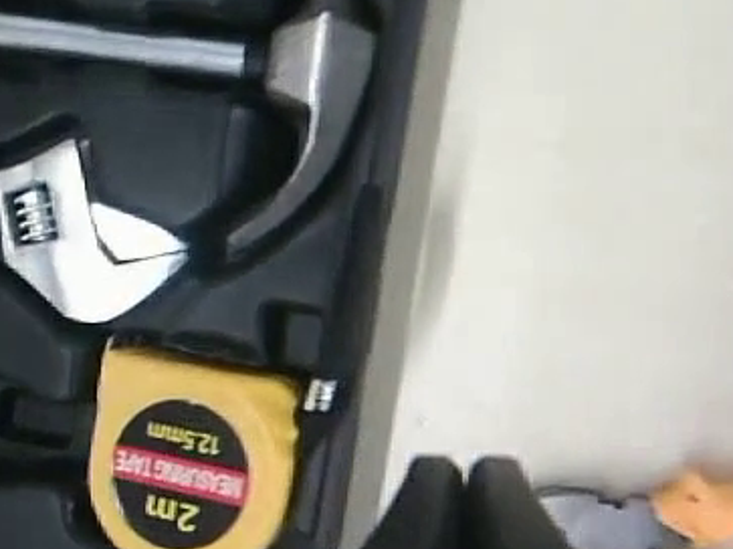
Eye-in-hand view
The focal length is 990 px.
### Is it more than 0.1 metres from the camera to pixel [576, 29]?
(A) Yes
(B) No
A

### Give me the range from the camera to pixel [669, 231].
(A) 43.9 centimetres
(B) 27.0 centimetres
B

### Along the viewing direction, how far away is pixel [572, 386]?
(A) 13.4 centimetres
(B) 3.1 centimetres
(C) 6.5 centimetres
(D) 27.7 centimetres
D

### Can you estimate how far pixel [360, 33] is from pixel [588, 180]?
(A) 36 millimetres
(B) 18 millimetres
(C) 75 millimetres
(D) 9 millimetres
C

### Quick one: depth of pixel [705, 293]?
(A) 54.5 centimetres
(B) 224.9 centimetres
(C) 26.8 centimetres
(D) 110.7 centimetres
C

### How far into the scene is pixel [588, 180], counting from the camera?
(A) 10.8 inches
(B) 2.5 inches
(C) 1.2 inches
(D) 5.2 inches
A

